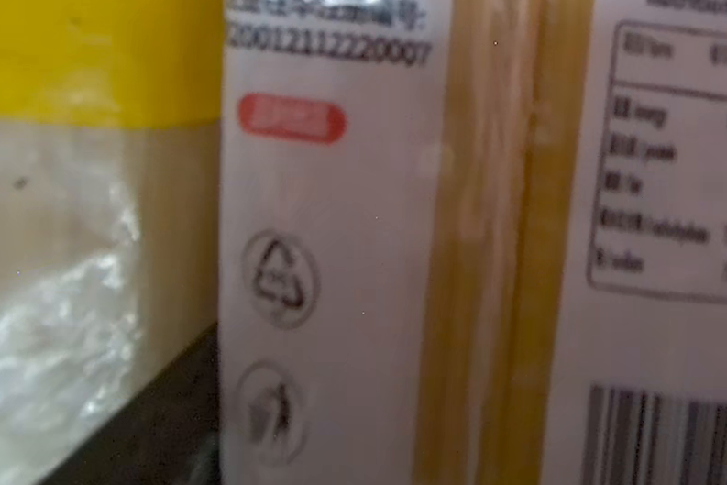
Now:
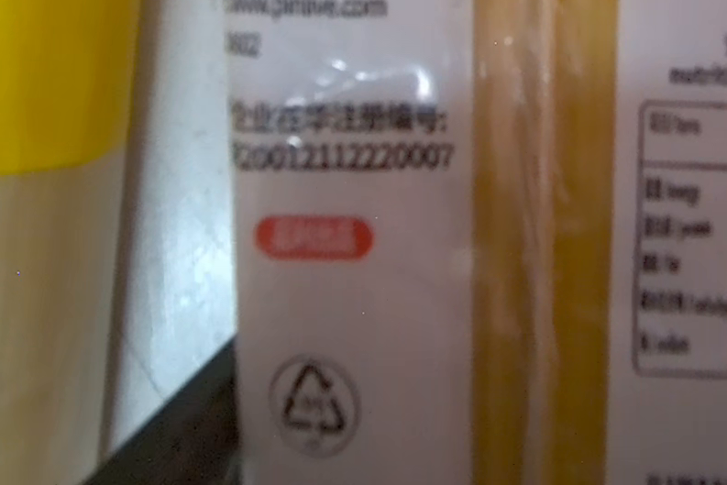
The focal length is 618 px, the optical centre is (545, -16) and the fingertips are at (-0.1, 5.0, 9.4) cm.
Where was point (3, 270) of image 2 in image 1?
[167, 219]
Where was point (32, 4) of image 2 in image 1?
out of view
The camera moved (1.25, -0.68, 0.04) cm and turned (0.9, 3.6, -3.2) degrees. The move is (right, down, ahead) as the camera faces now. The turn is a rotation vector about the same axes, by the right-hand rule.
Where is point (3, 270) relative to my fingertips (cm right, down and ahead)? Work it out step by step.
In image 1: (167, 219)
Lens distortion: small
Corrected for the turn = (167, 219) rotated by (-0.9, -3.6, 3.2) degrees = (95, 217)
Disparity in x = 95 - 3 = 92 px
Pixels from centre = 95 - 545 = -450 px
Depth = (focal length * move right - pixels from centre * move ahead) / disparity = (618 * 1.25 - (-450) * 0.04) / 92 = (772.5 - (-18)) / 92 = 790.5 / 92 = 8.6 cm
Right of the camera: about -7.5 cm
Down from the camera: about 3.7 cm
Offset = (right, down, depth) - fingertips = (-7.5, 3.7, 8.6) - (-0.1, 5.0, 9.4) = (-7.4, -1.3, -0.8) cm
Between the fingers? no
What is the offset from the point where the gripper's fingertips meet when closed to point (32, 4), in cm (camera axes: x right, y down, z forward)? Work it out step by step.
In image 1: out of view, so can't triangulate
Depth by eye: about 7.8 cm
Right of the camera = (x - centre x) * depth / focal length = (32 - 545) * 7.8 / 618 = -6.5 cm
Down from the camera = (y - centre y) * depth / focal length = (4 - (-16)) * 7.8 / 618 = 0.3 cm
Offset = (right, down, depth) - fingertips = (-6.5, 0.3, 7.8) - (-0.1, 5.0, 9.4) = (-6.4, -4.7, -1.6) cm
Between the fingers? no
